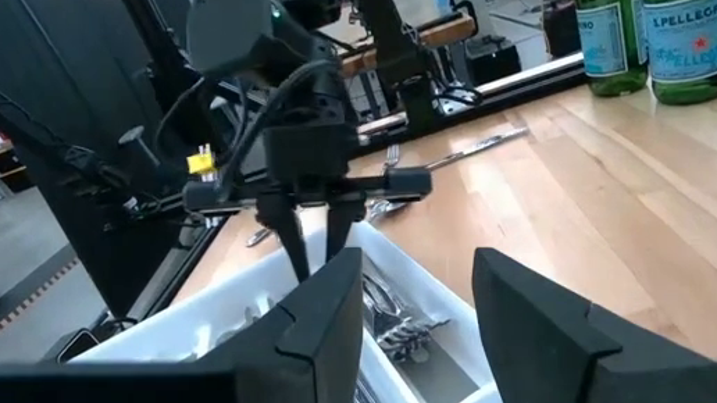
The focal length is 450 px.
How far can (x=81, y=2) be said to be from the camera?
290.7 centimetres

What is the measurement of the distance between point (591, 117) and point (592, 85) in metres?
0.089

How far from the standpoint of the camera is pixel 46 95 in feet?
7.429

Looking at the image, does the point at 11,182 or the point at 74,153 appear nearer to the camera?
the point at 74,153

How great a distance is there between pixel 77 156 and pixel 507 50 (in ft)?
7.157

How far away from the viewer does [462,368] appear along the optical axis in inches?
11.70

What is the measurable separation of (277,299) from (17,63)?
2.355 meters

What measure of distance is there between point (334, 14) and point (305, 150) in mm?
127

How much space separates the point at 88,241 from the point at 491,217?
2.287 meters

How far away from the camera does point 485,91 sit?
77.8 cm

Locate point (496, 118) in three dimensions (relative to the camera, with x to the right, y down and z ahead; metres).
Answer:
(0.220, -0.131, 0.704)

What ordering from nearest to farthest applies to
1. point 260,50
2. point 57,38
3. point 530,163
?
point 260,50, point 530,163, point 57,38

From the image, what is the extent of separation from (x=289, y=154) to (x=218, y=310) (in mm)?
203

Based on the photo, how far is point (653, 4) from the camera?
1.615ft

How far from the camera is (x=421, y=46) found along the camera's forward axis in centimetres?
69.4

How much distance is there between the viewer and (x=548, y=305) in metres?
0.073

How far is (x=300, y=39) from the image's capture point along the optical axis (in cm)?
32.2

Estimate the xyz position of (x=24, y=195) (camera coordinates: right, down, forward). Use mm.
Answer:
(-3930, -75, 5441)

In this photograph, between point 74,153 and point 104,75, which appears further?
point 104,75

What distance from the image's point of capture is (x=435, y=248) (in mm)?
448

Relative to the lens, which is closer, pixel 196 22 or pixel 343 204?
pixel 196 22

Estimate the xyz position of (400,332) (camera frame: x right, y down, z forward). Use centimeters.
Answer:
(3.1, 9.5, 32.7)

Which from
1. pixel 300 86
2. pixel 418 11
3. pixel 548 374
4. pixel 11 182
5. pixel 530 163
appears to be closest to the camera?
pixel 548 374
